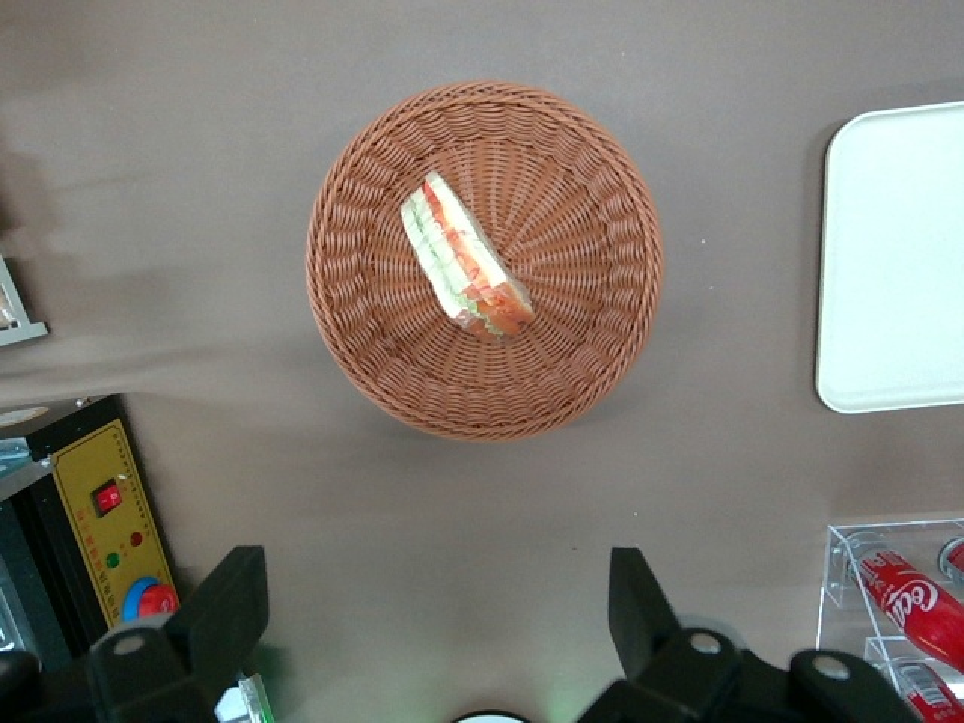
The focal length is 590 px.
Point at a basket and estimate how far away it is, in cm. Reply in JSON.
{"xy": [571, 347], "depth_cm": 53.1}
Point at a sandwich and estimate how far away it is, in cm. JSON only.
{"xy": [464, 256], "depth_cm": 42.1}
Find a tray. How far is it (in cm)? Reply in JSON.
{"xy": [887, 256], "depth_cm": 51.4}
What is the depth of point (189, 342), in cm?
55.8
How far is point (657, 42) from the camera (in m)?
0.477
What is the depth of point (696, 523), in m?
0.593
